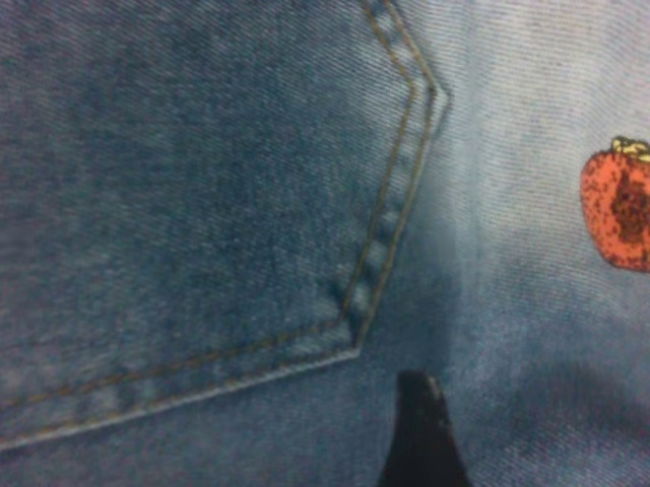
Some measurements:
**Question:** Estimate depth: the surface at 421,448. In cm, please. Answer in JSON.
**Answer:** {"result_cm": 9.5}

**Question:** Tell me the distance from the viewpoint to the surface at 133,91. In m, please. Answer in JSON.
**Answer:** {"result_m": 0.139}

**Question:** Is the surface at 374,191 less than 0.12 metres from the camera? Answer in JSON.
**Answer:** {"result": false}

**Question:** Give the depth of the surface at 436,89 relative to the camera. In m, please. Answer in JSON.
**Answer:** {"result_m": 0.152}

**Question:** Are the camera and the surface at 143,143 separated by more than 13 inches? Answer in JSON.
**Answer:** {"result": false}

